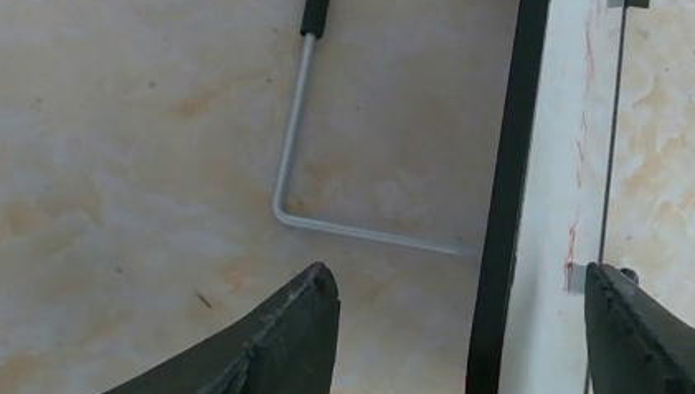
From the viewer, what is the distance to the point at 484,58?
0.346m

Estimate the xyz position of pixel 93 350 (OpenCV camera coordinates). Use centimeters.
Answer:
(-9.4, 5.8, 28.8)

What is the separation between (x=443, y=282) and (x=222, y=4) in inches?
6.21

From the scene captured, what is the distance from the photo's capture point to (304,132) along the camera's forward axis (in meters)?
0.321

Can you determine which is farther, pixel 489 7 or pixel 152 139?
pixel 489 7

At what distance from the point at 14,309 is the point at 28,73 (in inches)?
3.65

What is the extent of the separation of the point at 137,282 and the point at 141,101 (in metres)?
0.075

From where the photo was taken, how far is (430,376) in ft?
1.017

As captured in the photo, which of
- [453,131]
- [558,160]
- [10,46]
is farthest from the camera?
[453,131]

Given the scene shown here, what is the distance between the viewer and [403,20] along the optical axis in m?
0.341

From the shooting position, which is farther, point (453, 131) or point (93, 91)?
point (453, 131)

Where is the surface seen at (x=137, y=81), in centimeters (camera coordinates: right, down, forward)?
(-8.5, -4.8, 31.2)

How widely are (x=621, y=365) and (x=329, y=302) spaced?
0.190ft

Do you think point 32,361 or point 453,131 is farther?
point 453,131

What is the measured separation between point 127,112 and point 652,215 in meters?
0.252

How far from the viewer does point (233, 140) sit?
0.314m

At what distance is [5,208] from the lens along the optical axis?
0.960ft

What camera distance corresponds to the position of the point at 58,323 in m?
0.288

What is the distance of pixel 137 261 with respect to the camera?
0.297 m

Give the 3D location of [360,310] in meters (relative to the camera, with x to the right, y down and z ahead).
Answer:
(0.007, 0.049, 0.310)

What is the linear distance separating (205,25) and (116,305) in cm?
12.3

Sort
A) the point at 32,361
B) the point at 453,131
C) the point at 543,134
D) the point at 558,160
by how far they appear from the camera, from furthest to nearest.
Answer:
1. the point at 453,131
2. the point at 32,361
3. the point at 558,160
4. the point at 543,134

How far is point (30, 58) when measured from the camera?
12.02 inches
